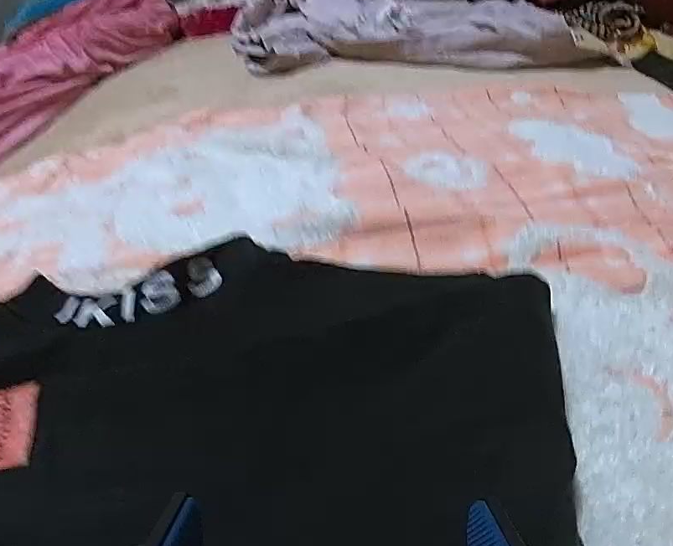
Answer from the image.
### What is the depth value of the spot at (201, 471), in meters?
The depth is 0.168 meters.

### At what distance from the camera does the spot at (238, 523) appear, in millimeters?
The spot at (238, 523) sits about 150 millimeters away.

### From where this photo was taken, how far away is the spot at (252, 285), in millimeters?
Around 252 millimeters.

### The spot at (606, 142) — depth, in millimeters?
Close to 407 millimeters.

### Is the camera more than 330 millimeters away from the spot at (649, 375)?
no

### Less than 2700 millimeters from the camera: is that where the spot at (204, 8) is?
yes

